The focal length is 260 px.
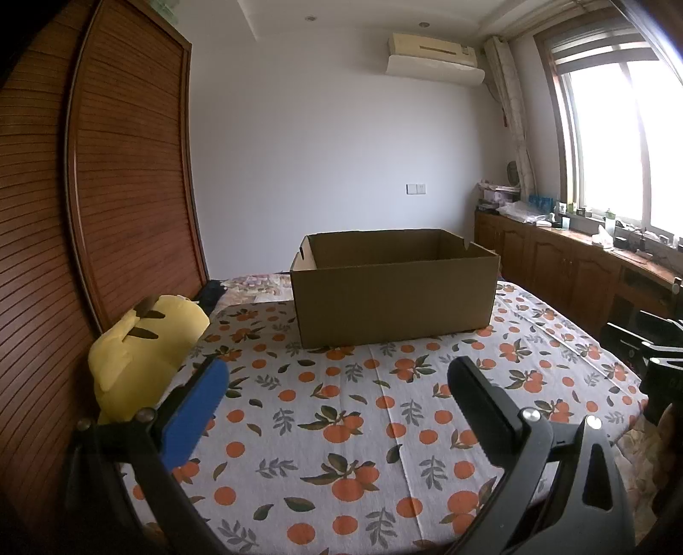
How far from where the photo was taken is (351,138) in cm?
188.7

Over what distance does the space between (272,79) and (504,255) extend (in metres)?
2.38

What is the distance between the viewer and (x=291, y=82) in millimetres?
1664

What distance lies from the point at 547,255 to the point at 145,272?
2.09m

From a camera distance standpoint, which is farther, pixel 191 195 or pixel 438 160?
pixel 438 160

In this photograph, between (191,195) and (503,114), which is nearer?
(191,195)

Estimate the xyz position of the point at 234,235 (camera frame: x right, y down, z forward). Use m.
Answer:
(-0.902, -0.410, 2.108)

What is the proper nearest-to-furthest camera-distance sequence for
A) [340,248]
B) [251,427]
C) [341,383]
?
[251,427] → [341,383] → [340,248]

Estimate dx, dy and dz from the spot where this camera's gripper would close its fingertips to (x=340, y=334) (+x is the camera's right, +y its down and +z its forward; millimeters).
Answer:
(2, 38, 241)

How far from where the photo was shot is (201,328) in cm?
58.9

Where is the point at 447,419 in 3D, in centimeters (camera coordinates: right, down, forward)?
(11.5, 14.4, 23.3)

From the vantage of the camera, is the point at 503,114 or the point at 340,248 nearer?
the point at 340,248

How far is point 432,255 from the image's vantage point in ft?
1.88

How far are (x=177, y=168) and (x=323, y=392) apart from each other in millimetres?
1138

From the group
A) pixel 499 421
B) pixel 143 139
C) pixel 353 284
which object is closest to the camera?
pixel 499 421

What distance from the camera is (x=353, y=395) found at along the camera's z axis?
28.7 cm

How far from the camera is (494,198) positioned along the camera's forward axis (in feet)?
6.04

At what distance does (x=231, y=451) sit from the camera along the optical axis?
0.680ft

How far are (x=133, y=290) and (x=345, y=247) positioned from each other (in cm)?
68.1

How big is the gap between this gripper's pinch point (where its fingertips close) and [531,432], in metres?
0.10

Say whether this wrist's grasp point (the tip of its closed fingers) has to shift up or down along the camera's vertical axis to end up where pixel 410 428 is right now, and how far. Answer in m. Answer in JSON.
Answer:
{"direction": "down", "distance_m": 0.113}

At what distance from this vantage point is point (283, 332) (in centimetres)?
42.8

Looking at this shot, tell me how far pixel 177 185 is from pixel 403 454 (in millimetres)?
1222

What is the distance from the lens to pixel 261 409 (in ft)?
0.88

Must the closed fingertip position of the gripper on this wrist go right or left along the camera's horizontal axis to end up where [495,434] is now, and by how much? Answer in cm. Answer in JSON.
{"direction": "right", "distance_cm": 5.1}

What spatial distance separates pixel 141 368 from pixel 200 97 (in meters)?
2.29

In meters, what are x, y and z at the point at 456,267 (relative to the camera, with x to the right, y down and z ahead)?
(0.164, -0.021, 0.340)
